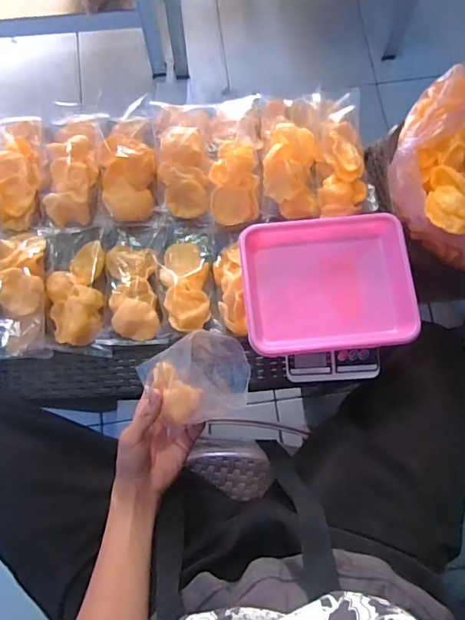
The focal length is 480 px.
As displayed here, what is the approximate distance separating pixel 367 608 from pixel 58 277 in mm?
557

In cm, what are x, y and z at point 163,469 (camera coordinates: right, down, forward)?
(-8.0, 18.6, 55.7)

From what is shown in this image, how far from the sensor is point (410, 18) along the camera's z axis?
128.8 cm

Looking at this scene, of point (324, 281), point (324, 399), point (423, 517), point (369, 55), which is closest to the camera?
point (423, 517)

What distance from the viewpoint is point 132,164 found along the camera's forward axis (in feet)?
2.272

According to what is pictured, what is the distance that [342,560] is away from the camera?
47.9cm

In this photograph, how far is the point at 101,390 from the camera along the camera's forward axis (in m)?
0.699

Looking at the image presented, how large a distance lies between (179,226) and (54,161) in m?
0.200

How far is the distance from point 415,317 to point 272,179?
0.926ft

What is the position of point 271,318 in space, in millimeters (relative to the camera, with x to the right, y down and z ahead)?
(55, 12, 672)

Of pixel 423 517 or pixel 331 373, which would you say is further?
pixel 331 373

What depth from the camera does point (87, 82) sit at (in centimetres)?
135.7

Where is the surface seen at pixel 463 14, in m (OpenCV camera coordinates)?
(0.724, -0.927, 1.493)

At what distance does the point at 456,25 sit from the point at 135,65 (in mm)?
1025

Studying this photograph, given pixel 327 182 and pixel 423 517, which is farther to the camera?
pixel 327 182

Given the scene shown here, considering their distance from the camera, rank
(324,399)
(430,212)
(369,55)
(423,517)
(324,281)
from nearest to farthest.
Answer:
(423,517) → (430,212) → (324,281) → (324,399) → (369,55)

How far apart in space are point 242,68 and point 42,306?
110.5 centimetres

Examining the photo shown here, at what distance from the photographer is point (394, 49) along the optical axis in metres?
1.340

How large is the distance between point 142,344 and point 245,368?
0.907 feet

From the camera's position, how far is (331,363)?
66.7 cm

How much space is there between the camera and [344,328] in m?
0.673

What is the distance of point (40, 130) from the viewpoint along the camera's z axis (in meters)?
0.713
